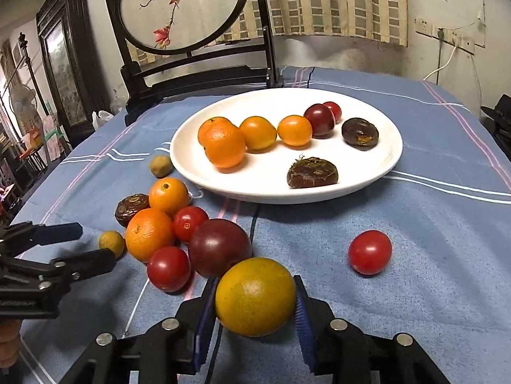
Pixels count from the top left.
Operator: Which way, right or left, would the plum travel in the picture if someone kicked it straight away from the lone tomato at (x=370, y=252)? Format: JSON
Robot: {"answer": "left"}
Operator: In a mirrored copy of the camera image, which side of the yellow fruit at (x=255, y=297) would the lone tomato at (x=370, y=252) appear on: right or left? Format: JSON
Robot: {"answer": "left"}
